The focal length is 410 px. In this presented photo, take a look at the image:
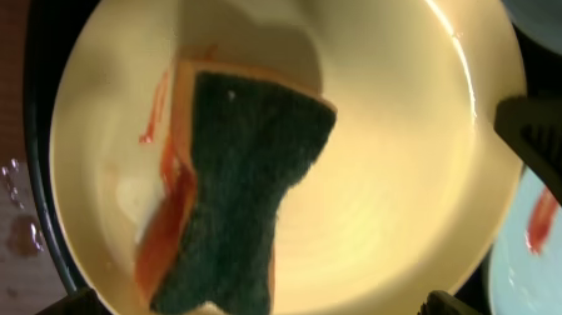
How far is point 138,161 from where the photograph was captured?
152 mm

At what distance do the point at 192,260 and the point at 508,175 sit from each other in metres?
0.137

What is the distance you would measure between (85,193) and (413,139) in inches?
5.33

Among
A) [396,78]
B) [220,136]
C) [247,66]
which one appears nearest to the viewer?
[220,136]

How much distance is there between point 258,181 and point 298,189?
44mm

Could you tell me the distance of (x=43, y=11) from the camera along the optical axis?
0.121 m

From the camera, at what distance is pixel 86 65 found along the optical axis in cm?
12.6

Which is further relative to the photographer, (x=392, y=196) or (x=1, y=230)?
(x=392, y=196)

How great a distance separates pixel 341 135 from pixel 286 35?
0.047 meters

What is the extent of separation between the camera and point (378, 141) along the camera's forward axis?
17.7 centimetres

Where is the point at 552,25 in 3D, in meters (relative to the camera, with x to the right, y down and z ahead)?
(0.114, -0.055, 0.176)

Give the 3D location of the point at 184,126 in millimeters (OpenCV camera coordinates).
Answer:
(-31, -10, 129)

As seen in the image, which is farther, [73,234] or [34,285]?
[34,285]

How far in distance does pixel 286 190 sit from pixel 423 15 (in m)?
0.089

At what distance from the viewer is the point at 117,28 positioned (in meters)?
0.127

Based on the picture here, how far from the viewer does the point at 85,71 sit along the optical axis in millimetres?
127

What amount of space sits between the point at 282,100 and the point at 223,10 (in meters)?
0.044

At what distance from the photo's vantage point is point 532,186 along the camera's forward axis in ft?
0.660

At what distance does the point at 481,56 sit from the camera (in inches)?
6.57

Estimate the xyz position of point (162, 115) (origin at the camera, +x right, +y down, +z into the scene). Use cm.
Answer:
(-4.4, -1.6, 15.0)

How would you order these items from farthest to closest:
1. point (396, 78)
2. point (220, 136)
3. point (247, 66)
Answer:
point (396, 78) > point (247, 66) > point (220, 136)

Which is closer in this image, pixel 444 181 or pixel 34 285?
pixel 34 285

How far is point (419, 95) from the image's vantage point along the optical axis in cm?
17.6
